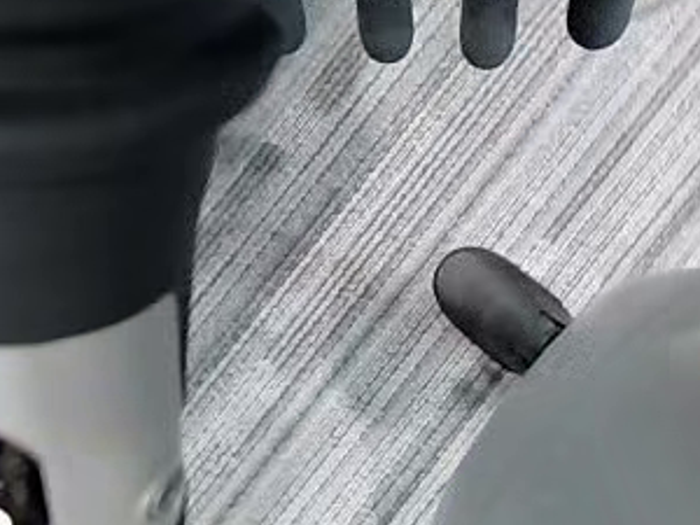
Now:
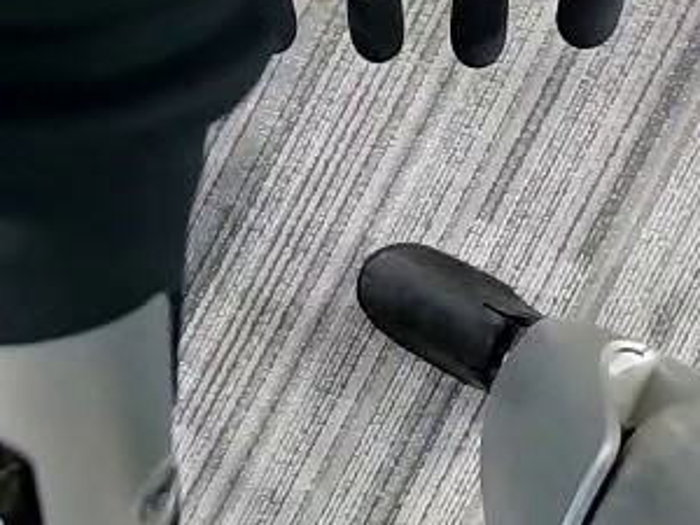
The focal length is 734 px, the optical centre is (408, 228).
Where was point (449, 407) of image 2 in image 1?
[491, 388]
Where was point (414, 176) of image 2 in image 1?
[497, 192]
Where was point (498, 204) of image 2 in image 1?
[563, 229]
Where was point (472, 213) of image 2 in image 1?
[540, 233]
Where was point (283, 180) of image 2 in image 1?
[386, 174]
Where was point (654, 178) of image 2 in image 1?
[695, 233]
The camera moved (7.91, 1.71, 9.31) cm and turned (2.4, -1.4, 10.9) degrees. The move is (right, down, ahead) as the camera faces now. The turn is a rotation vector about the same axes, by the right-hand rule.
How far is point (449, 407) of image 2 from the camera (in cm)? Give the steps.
In image 1: (491, 388)
Lens distortion: small
With the camera's turn undone = (491, 388) rotated by (-2.4, 1.4, -10.9) degrees = (542, 400)
Parallax in x = 542 − 449 = 93 px
Pixels from centre = 542 − 408 = 134 px
Depth = (focal length × move right − pixels from centre × move ahead) / parallax = (734 × 7.91 − 134 × 9.31) / 93 = (5805.94 − 1247.54) / 93 = 4558.4 / 93 = 49.0 cm
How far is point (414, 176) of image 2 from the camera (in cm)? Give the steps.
In image 1: (497, 192)
Lens distortion: small
With the camera's turn undone = (497, 192) rotated by (-2.4, 1.4, -10.9) degrees = (509, 205)
Parallax in x = 509 − 414 = 95 px
Pixels from centre = 509 − 408 = 101 px
Depth = (focal length × move right − pixels from centre × move ahead) / parallax = (734 × 7.91 − 101 × 9.31) / 95 = (5805.94 − 940.31) / 95 = 4865.63 / 95 = 51.2 cm
